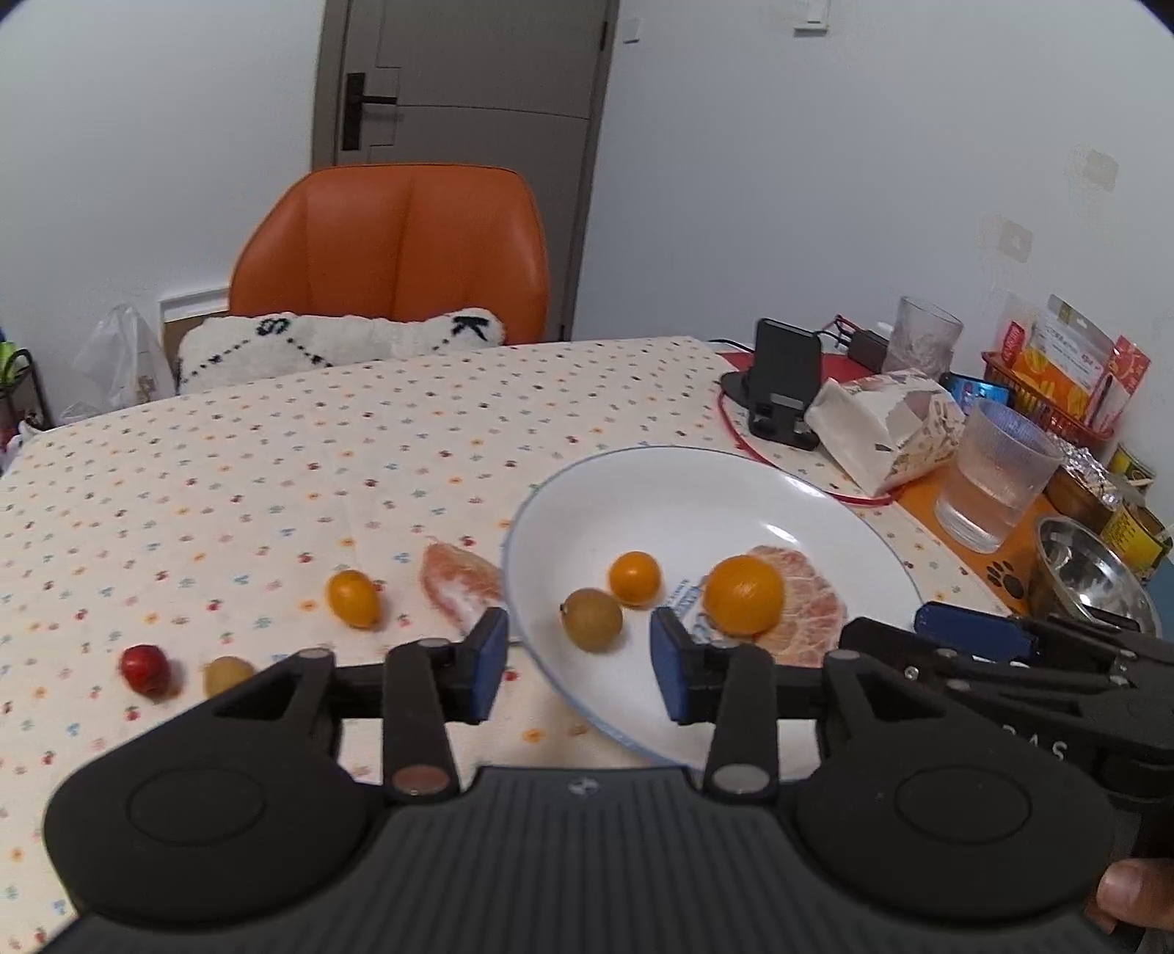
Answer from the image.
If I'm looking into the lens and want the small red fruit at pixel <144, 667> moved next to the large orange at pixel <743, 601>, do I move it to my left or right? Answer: left
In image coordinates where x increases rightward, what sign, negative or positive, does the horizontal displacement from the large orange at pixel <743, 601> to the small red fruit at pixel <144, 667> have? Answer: negative
